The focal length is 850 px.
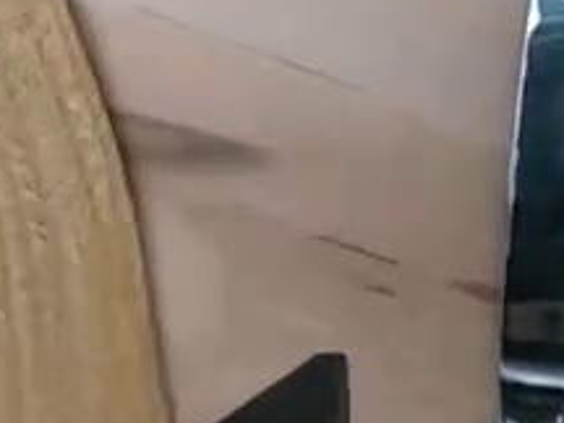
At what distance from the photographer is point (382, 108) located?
4.84 inches

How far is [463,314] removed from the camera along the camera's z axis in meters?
0.123

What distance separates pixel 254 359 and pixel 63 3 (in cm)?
6.0

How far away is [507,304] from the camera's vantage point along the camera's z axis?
0.120 meters

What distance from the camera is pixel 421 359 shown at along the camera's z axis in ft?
0.412

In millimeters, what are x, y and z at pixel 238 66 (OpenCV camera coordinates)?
(-6, -21, 128)

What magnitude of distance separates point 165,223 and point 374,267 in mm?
33

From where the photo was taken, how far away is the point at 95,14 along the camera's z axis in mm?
133

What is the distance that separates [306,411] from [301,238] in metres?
0.046

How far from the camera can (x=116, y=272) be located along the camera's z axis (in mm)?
136

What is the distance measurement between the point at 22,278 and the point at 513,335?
7.7 cm

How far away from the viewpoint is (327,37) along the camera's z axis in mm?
124

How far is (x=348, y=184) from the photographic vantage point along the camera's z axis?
4.95 inches

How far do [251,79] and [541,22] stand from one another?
43 mm

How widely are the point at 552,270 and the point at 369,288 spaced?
0.027 meters

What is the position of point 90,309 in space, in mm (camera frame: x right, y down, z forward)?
(-29, 15, 138)

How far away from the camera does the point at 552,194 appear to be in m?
0.116

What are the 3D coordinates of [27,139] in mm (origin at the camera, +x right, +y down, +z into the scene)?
(-37, -11, 137)
